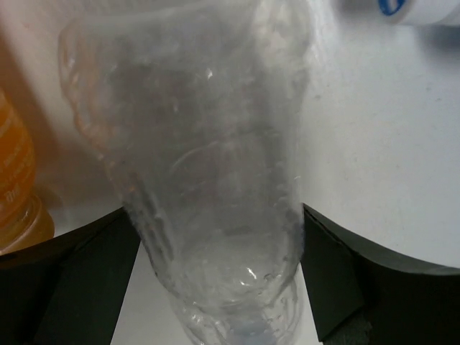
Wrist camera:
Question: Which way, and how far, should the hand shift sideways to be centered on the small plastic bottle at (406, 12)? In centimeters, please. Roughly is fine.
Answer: right 6 centimeters

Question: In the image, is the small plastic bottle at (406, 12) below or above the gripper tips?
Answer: above

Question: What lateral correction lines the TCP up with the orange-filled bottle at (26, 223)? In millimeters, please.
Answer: left 79 millimeters

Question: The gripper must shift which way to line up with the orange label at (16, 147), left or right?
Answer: left

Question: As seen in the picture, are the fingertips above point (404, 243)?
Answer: yes

